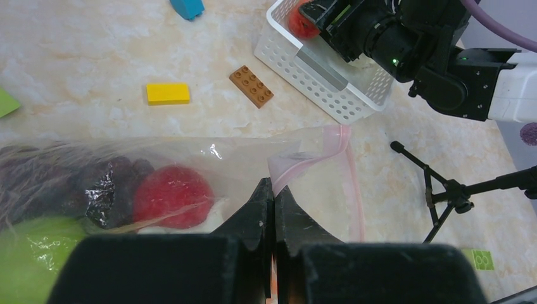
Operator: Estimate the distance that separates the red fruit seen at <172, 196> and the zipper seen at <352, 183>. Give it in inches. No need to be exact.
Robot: 10 inches
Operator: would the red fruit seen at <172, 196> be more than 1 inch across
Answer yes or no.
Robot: yes
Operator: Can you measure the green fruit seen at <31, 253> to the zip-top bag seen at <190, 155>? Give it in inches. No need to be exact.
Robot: 7 inches
